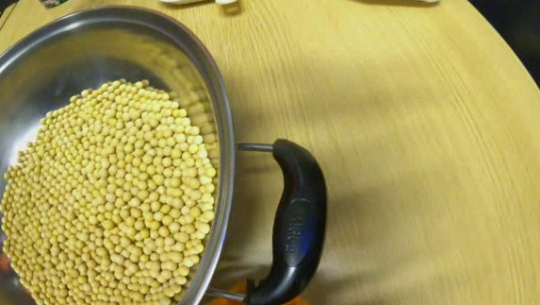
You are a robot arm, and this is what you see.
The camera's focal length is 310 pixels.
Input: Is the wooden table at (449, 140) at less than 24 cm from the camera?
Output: yes
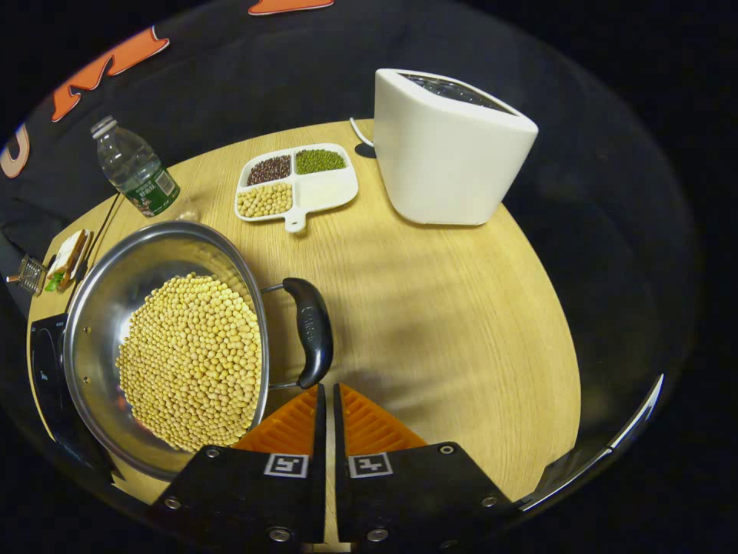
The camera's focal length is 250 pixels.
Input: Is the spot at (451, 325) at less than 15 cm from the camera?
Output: no
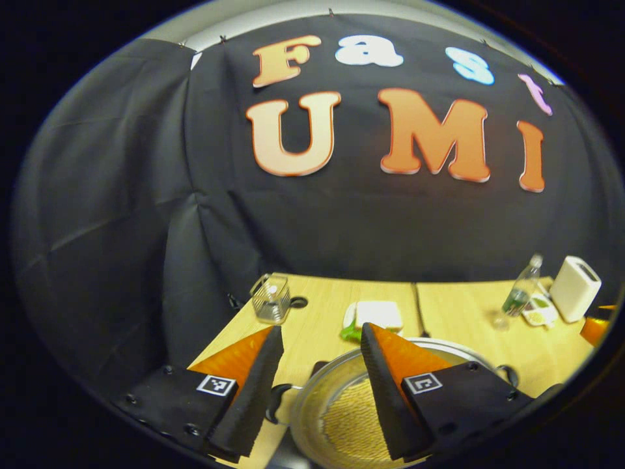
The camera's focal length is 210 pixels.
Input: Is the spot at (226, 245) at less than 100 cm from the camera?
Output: yes
